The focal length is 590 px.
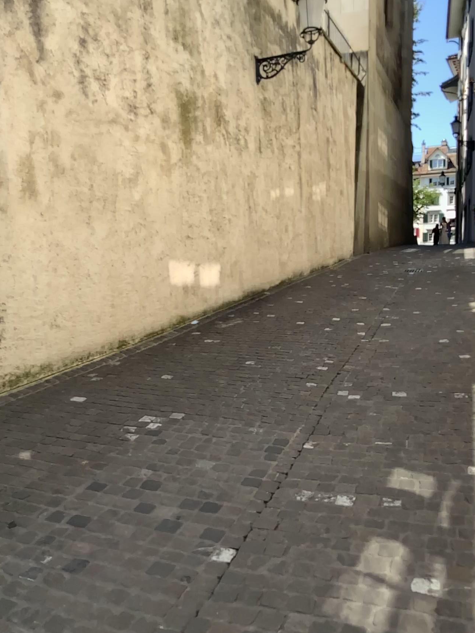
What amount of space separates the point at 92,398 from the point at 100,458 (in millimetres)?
1149

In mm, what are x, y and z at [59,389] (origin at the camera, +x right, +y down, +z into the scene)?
(-1460, 599, 4840)

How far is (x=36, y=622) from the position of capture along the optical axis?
2.19 meters

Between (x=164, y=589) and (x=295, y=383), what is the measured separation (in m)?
2.78

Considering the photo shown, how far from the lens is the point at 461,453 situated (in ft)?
11.1

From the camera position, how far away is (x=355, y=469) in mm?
3320

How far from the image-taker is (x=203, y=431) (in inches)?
157

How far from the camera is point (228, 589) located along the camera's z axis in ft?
7.74

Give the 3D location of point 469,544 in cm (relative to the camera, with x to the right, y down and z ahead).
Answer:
(99, 98, 250)

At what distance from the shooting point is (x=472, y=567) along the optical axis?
7.74ft

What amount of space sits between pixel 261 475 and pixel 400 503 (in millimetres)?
803

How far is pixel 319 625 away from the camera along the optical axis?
6.90ft

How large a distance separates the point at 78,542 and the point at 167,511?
46 cm

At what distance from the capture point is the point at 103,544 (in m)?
2.67

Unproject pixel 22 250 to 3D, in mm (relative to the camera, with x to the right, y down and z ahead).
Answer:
(-1816, -555, 4991)

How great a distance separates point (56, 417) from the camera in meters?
4.22

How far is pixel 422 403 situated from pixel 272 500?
5.79 ft

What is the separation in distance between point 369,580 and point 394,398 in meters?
2.32
